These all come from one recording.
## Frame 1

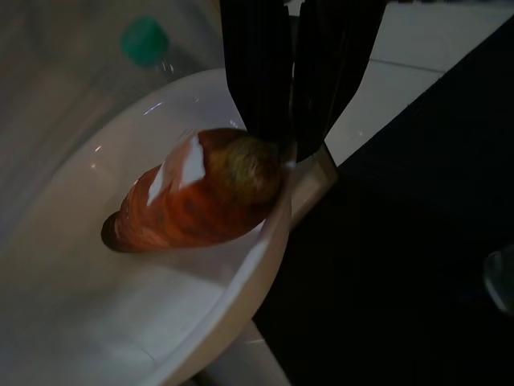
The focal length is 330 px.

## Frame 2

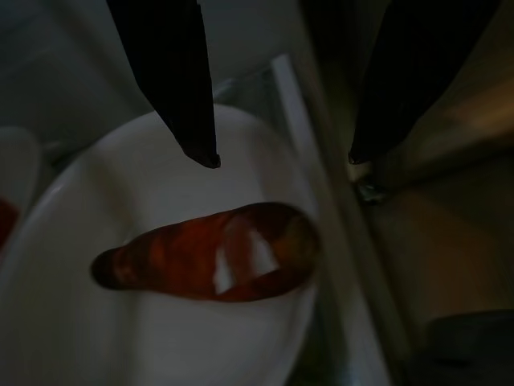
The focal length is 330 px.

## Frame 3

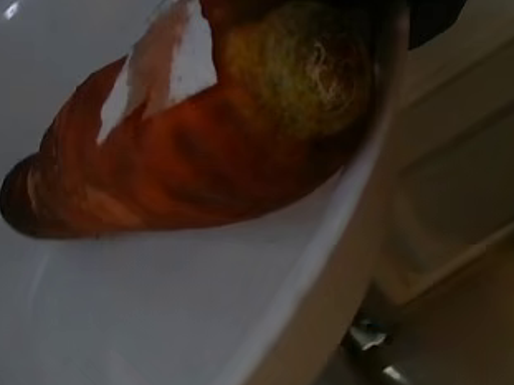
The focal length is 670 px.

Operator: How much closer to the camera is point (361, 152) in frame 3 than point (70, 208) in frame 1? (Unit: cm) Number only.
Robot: 9.0
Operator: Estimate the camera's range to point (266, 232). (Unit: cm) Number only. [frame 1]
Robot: 8.0
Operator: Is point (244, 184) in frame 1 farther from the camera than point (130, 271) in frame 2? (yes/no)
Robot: no
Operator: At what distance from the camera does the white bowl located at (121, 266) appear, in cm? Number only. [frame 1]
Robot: 16.5
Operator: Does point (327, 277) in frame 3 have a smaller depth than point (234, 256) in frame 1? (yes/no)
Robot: yes
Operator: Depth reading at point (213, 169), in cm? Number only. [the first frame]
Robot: 7.3
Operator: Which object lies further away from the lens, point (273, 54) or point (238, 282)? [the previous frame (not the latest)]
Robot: point (273, 54)
